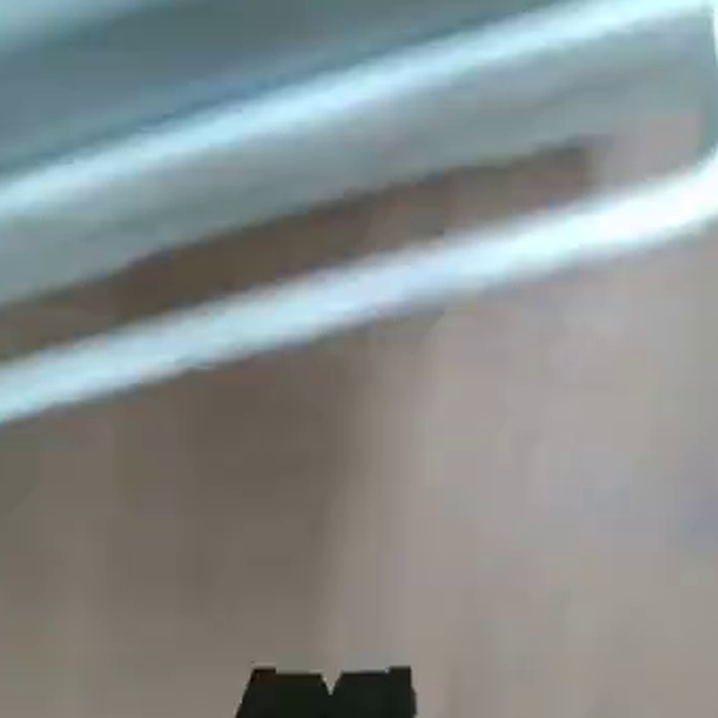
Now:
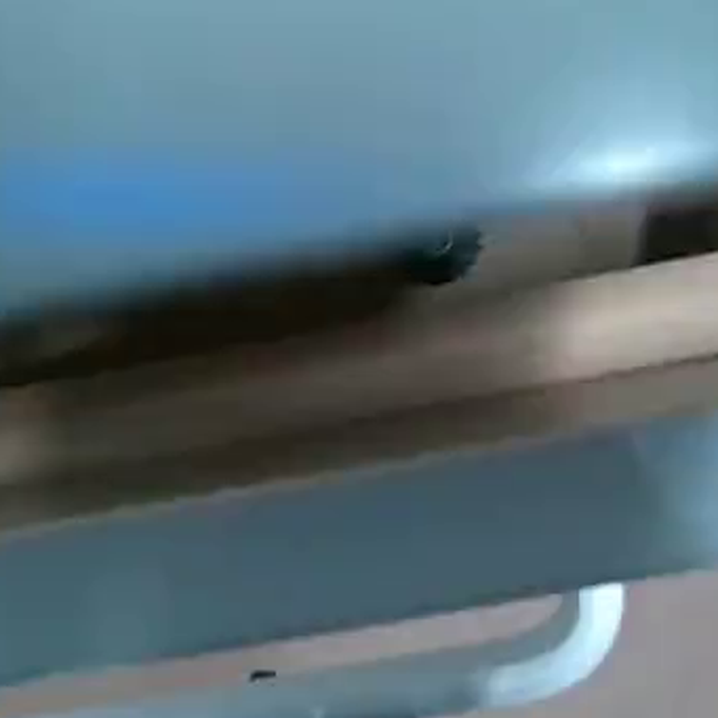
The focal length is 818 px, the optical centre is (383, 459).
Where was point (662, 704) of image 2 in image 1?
out of view
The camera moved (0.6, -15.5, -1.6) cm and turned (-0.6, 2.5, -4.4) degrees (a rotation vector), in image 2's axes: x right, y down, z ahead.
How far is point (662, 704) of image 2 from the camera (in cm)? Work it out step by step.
In image 1: out of view, so can't triangulate
Estimated depth ≈ 40.2 cm
